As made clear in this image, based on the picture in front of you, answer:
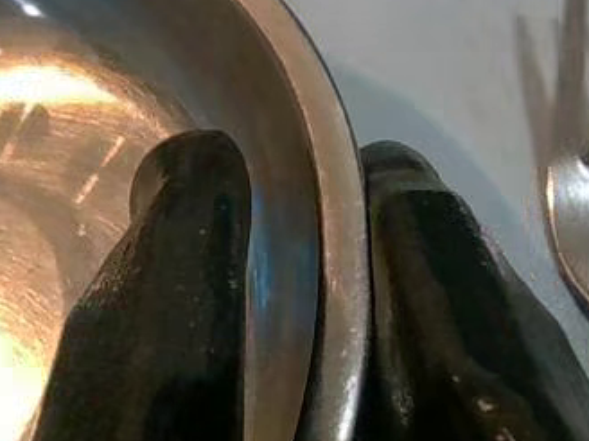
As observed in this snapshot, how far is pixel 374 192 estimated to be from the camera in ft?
0.286

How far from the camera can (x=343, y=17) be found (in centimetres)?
13.9

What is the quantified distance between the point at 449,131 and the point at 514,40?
0.024 meters

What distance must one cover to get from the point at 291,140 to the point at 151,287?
0.125 ft

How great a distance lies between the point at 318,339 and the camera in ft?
0.241

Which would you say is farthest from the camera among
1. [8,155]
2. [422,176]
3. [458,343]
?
[8,155]

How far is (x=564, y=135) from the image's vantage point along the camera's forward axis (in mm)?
116

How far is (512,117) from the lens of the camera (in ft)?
0.395

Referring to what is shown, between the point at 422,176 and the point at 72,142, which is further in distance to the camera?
the point at 72,142

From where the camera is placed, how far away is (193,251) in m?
0.072

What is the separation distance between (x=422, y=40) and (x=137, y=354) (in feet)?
0.299

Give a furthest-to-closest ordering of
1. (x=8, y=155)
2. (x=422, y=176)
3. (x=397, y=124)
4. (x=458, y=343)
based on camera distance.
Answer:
1. (x=8, y=155)
2. (x=397, y=124)
3. (x=422, y=176)
4. (x=458, y=343)

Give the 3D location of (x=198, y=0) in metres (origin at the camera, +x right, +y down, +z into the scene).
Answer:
(-0.016, -0.036, 0.117)

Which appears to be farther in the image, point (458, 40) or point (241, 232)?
point (458, 40)

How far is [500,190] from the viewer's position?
115mm

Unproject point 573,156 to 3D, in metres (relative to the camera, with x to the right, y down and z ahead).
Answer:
(0.041, -0.010, 0.113)

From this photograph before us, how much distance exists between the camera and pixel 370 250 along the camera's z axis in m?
0.080

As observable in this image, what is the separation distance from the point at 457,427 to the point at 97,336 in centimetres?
3.1

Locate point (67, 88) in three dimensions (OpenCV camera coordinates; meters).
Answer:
(-0.048, -0.028, 0.148)

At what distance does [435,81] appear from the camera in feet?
0.418

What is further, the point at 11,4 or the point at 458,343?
the point at 11,4

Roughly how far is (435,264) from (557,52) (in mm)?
69
